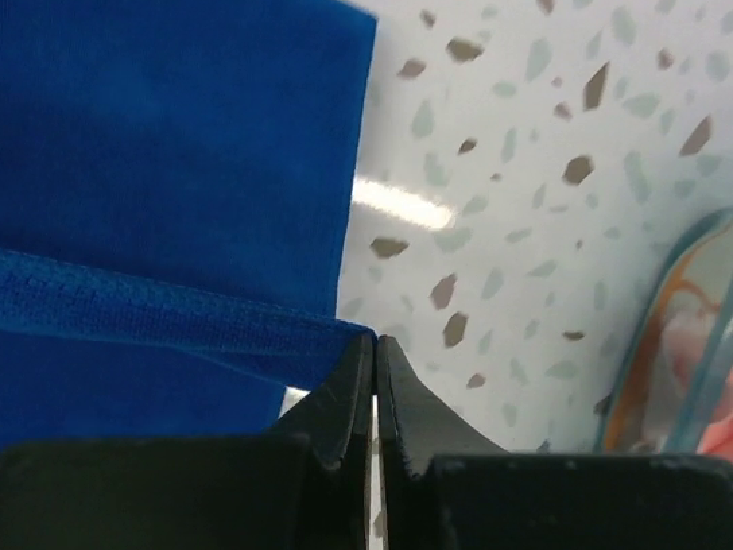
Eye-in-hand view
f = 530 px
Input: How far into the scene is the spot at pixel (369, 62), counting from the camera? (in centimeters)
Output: 25.9cm
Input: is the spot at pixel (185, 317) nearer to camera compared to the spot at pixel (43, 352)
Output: Yep
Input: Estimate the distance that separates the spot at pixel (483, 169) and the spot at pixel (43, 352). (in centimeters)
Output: 23.4cm
